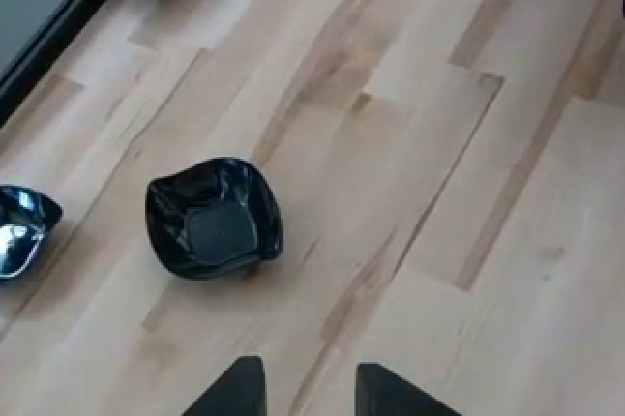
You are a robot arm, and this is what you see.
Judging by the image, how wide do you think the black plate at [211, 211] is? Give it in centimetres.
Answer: Around 8.5 centimetres
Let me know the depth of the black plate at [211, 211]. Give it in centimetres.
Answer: Around 42.1 centimetres
